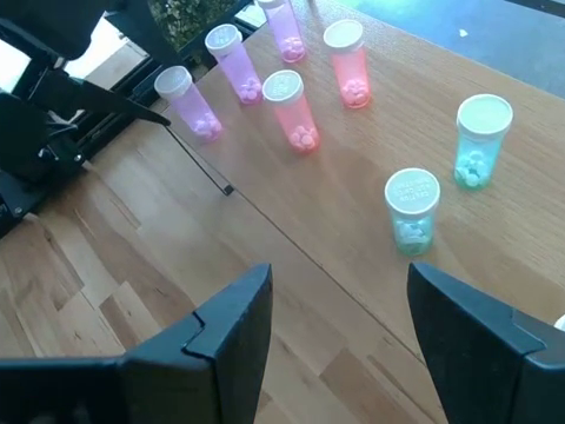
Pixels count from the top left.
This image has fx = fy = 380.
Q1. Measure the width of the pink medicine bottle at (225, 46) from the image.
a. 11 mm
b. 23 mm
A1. b. 23 mm

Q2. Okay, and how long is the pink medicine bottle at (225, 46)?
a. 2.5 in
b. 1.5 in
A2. a. 2.5 in

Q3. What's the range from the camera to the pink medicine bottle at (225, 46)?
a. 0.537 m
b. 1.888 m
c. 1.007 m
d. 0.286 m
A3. d. 0.286 m

